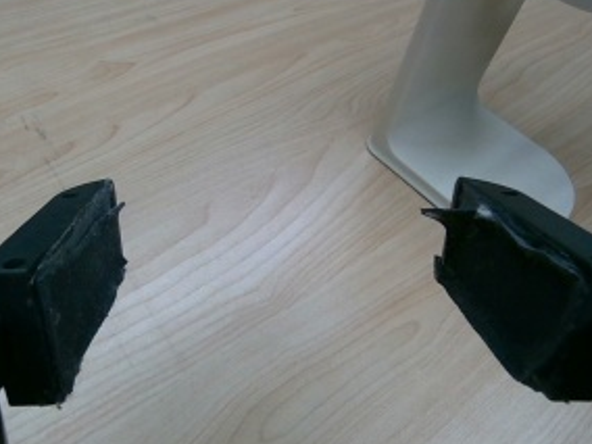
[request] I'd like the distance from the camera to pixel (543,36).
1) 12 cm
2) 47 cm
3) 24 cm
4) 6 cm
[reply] 2
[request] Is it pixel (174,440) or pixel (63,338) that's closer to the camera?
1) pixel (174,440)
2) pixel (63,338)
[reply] 2
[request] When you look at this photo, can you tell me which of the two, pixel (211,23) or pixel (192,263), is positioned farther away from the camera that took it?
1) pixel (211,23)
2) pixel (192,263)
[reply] 1
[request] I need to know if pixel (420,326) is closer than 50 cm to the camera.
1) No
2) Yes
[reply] 2
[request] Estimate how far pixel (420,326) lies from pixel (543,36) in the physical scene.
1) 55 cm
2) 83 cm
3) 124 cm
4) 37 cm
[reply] 4
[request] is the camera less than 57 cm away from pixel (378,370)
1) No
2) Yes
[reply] 2
